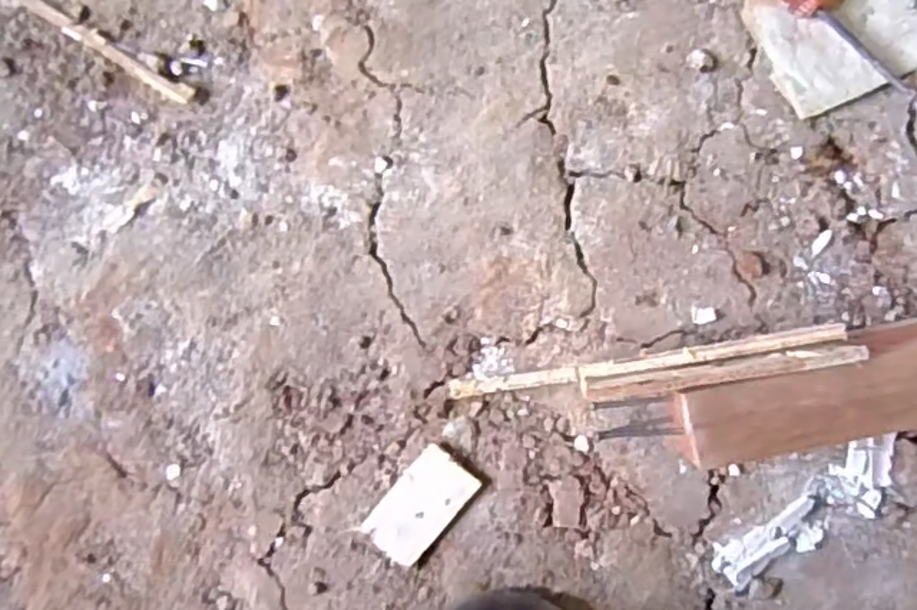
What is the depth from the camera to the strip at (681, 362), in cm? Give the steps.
Edge pixels: (450, 399), (850, 339)
Physical size across the view ≈ 23.6 cm
Size in the image = √((850 − 450)² + (399 − 339)²) = 404 px
Focal length ≈ 810 px
Distance from the camera = focal length × physical size ÷ size in the image = 810 × 23.6 ÷ 404 = 47.3 cm
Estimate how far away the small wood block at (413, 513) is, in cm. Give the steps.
Edge pixels: (458, 459), (379, 552)
Physical size across the view ≈ 8.0 cm
Size in the image = √((458 − 379)² + (552 − 459)²) = 122 px
Distance from the camera = focal length × physical size ÷ size in the image = 810 × 8.0 ÷ 122 = 53.1 cm
